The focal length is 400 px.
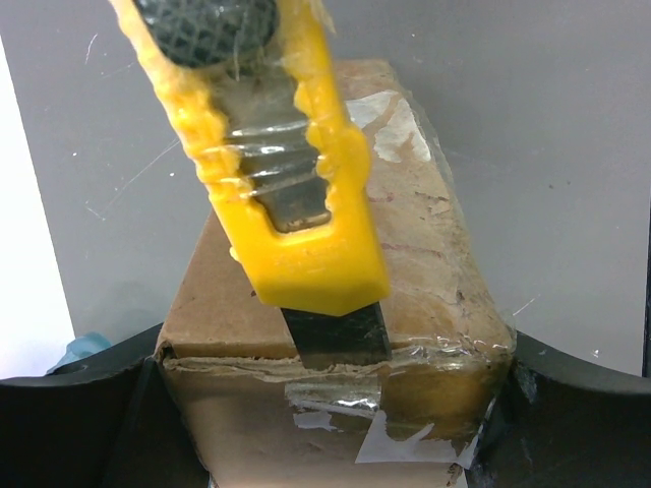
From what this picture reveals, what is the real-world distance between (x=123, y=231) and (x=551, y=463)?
0.519 m

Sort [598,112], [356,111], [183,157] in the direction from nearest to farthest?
[356,111]
[598,112]
[183,157]

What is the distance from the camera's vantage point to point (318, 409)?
82 mm

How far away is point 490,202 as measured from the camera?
265mm

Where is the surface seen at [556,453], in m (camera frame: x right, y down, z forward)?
(0.036, 0.034, 0.063)

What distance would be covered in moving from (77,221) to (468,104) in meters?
0.526

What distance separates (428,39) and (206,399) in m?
0.262

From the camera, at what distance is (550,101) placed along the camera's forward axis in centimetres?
23.5

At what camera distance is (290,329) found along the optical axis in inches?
2.88

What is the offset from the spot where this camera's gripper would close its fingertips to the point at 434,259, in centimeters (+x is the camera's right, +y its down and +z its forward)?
(2.4, -1.6, -5.5)

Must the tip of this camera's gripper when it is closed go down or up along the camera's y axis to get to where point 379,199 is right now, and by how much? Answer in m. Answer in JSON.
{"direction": "up", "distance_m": 0.032}

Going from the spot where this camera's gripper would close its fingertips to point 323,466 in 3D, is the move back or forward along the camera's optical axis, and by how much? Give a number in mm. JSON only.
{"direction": "back", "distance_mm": 54}

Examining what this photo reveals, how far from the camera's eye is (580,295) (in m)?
0.249

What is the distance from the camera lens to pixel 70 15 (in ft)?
1.480

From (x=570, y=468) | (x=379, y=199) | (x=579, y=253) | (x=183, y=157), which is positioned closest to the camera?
(x=570, y=468)

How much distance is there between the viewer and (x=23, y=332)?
592 mm

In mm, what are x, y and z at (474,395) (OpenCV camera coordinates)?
(30, 31, 82)

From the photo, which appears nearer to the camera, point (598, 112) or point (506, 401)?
point (506, 401)

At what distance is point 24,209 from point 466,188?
635 mm

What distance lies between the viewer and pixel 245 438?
9.1cm

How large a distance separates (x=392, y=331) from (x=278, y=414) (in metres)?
0.030

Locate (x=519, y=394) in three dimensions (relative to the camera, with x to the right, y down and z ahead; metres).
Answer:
(0.035, 0.028, 0.073)

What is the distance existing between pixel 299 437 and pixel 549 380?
2.13 inches

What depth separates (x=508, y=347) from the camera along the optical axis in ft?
0.260

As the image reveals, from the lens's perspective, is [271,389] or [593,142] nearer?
[271,389]

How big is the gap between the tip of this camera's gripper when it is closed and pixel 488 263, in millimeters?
166

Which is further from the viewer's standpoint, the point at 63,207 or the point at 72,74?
the point at 63,207
